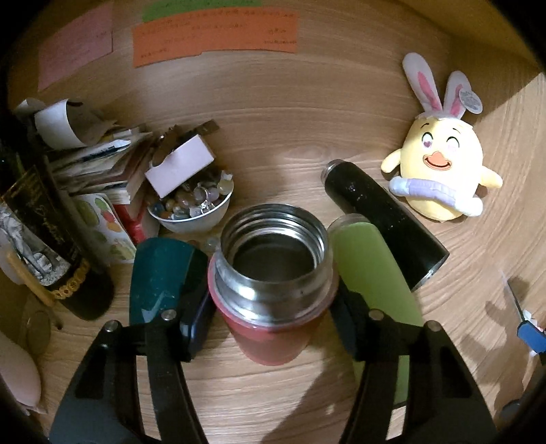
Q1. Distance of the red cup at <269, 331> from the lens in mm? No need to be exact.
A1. 75

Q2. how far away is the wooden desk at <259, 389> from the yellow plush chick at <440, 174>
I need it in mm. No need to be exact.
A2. 340

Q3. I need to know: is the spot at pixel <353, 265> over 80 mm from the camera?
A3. yes

